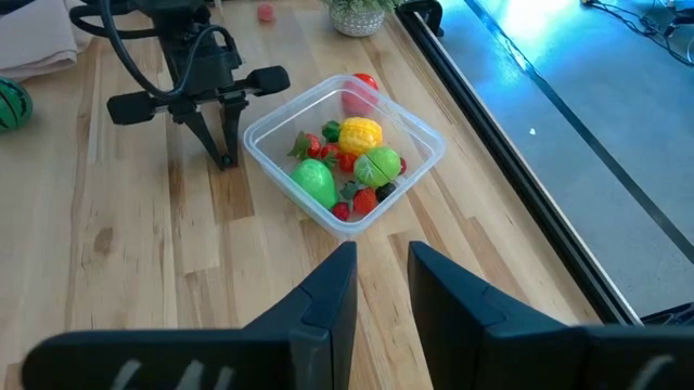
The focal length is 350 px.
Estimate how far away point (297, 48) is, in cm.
57.8
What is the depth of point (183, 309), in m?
0.334
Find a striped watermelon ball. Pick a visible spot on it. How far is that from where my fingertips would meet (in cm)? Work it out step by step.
Where the fingertips would meet: pixel (383, 256), depth ≈ 10.9 cm
Striped watermelon ball: pixel (15, 99), depth ≈ 39.9 cm
Ahead = object depth - fingertip depth = 39.9 - 10.9 = 29.0 cm
Right of the fingertips ≈ -39.3 cm
Down from the fingertips ≈ -13.1 cm
Distance = √(ahead² + right² + down²) = √(29.0² + (-39.3)² + (-13.1)²) = 50.6 cm
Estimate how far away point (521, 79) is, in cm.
217.6
